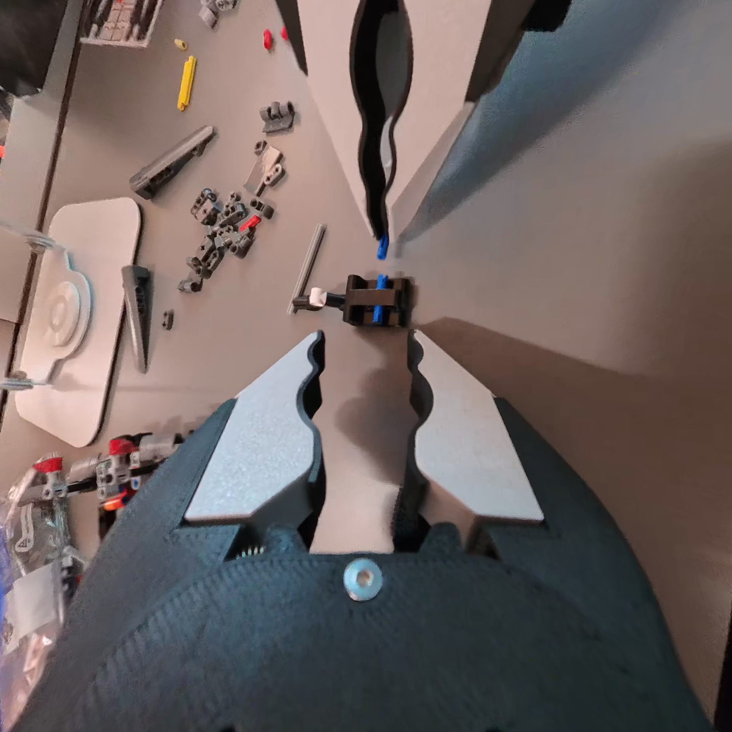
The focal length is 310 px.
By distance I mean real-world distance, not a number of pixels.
<question>what is distance between the spot at pixel column 131, row 237 and the spot at pixel column 611, row 406</question>
<answer>Approximately 359 mm</answer>
<question>Camera-to-spot at pixel column 498, row 5 range?</question>
<answer>Approximately 77 mm</answer>
<question>Give an estimate of the distance between the spot at pixel column 395, row 299 and the spot at pixel column 619, row 405.</question>
<answer>Approximately 100 mm</answer>
<question>Give the depth of the spot at pixel column 395, row 299 relative to the camera.</question>
<answer>Approximately 146 mm</answer>
<question>Which is closest to the camera between the spot at pixel column 131, row 237 and the spot at pixel column 619, row 405?</question>
<answer>The spot at pixel column 619, row 405</answer>
<question>Is it more than 60 mm from the camera to the spot at pixel column 611, row 406? Yes or no?</question>
<answer>Yes</answer>
<question>Measure the spot at pixel column 498, row 5 to the spot at pixel column 577, row 251, straight line.</question>
<answer>Approximately 88 mm</answer>
